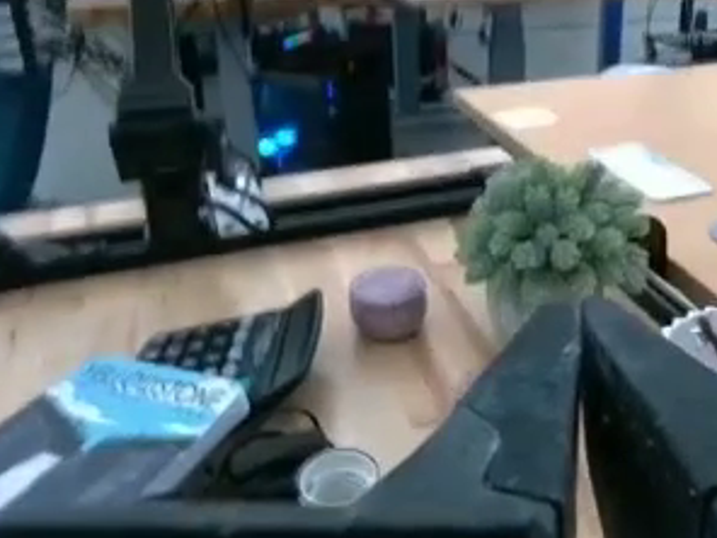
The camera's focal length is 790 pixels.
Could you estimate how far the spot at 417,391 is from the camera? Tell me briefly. The range from the camera to the spot at 417,391 is 22.6 inches.
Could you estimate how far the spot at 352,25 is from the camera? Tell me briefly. The range from the camera to the spot at 352,25 is 98.2 inches.
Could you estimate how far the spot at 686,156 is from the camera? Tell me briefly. The range from the camera to the spot at 686,156 is 37.1 inches.
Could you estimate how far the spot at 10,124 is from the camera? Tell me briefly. The range from the camera to the spot at 10,124 is 85.0 inches.
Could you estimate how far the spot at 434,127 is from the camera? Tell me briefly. The range from the camera to the spot at 434,127 is 123.7 inches.
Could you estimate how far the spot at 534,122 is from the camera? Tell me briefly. The range from the camera to the spot at 534,122 is 43.0 inches.
